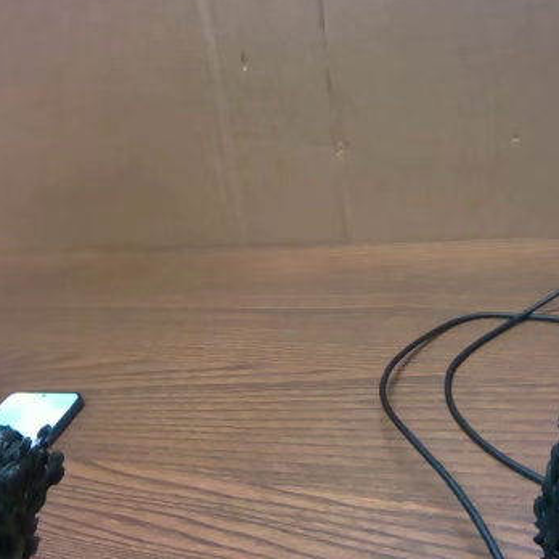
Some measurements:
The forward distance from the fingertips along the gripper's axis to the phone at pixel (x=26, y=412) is 26 cm.
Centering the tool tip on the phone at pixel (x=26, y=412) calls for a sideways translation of 22 cm left.
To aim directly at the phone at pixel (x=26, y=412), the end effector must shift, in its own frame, down.
